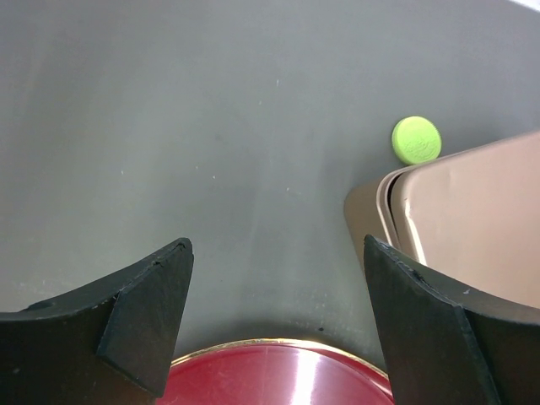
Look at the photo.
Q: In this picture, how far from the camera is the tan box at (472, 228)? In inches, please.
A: about 8.0 in
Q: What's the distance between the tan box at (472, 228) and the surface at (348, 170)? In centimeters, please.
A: about 10.2 cm
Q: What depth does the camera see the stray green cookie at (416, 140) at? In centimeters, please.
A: about 28.4 cm
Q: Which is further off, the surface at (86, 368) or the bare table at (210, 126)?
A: the bare table at (210, 126)
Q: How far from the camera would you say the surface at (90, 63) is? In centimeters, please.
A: about 24.1 cm
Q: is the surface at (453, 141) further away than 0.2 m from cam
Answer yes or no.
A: yes
